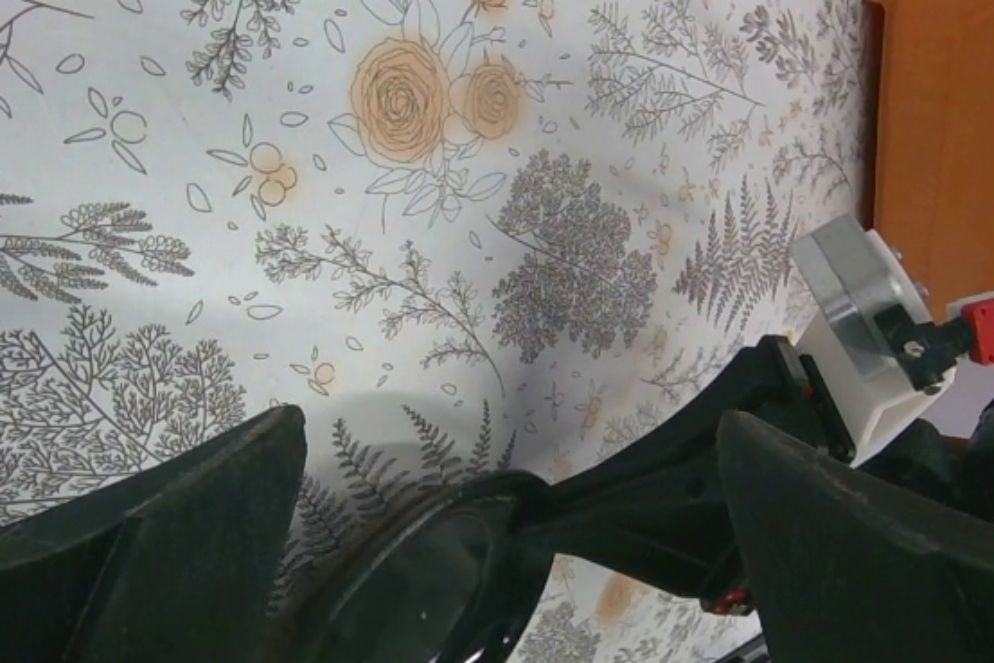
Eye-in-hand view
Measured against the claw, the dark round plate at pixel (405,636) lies left.
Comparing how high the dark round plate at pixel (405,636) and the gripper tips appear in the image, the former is lower.
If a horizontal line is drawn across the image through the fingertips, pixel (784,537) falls below it.
